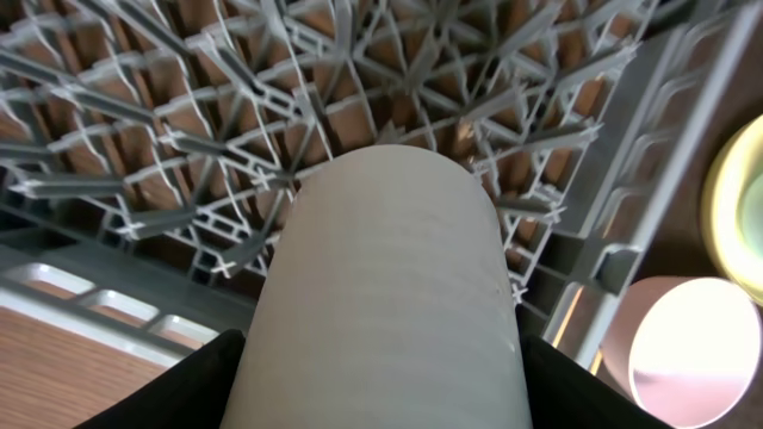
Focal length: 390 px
Prompt: Q: how far are the fingertips from the yellow plate located at (x=734, y=171), in millimetres? Leave out the unit.
Response: 389

Prompt: Is the grey dish rack located at (x=594, y=212) positioned less than 110 mm from the arm's fingertips? Answer yes or no.
Response: No

